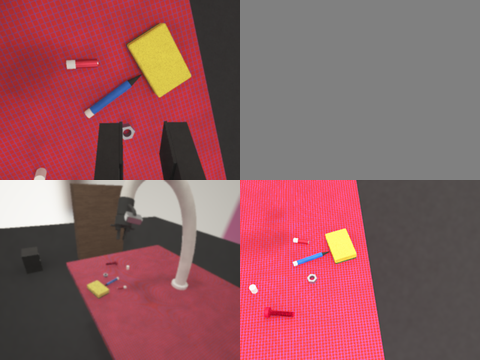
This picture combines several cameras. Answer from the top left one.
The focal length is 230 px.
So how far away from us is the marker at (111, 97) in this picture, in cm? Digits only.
39.7
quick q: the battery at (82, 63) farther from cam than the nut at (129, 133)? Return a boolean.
False
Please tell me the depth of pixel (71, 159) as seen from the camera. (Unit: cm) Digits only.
43.3
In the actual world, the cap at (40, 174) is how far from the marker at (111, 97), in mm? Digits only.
187
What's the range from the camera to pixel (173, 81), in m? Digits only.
0.395
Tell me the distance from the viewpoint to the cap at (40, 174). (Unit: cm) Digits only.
40.8
